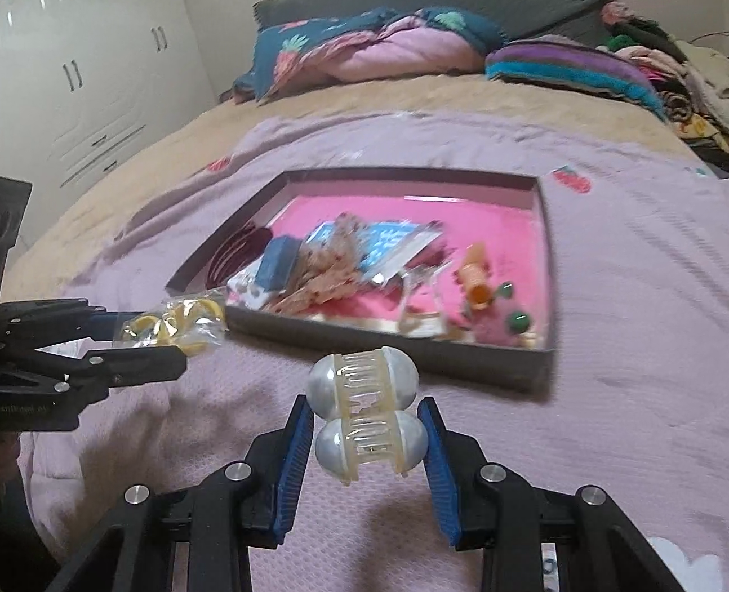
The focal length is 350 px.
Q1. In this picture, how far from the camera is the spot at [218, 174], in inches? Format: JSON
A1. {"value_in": 20.7}

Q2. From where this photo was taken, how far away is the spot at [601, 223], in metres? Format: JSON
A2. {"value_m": 0.290}

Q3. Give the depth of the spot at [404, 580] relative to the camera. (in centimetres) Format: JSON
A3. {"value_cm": 12.4}

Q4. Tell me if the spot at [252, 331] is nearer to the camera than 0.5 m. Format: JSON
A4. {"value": true}

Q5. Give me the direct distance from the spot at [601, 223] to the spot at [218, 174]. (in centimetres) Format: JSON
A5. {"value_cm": 55.8}

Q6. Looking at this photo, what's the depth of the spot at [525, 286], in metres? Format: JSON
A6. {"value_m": 0.248}

